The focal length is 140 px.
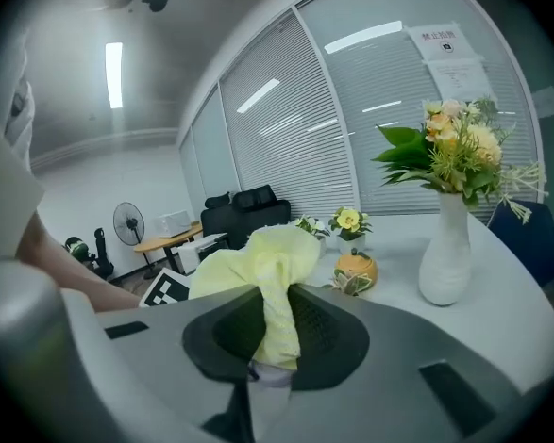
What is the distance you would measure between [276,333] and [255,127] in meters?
1.333

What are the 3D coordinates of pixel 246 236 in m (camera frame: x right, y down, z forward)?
(-0.228, 0.112, 1.063)

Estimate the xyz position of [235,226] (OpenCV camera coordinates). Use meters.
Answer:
(-0.331, 0.043, 1.114)

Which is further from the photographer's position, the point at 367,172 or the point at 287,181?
the point at 287,181

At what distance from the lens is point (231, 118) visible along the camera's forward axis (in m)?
1.233

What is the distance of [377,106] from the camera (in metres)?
0.501

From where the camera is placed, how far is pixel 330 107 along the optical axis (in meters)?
0.649

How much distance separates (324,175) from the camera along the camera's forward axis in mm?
834

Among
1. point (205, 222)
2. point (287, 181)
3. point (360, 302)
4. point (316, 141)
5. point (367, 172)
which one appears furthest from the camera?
point (205, 222)

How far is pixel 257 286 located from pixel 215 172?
6.525 feet

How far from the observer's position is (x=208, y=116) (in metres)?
1.544

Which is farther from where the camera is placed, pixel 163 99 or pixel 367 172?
pixel 163 99

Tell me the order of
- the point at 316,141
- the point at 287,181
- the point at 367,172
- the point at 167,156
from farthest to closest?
the point at 167,156 > the point at 287,181 > the point at 316,141 > the point at 367,172

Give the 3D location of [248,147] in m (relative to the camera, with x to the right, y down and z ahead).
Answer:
(-0.262, -0.680, 1.198)

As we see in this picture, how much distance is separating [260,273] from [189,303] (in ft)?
0.170

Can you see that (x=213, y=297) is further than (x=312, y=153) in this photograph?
No

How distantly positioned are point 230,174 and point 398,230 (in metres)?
1.573

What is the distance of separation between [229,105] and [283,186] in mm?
1105

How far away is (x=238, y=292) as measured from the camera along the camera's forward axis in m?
0.086

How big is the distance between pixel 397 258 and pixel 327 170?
0.644 meters

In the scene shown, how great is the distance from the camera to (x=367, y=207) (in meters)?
0.725

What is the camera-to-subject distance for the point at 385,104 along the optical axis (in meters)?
0.468

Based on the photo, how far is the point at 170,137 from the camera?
2.593 meters
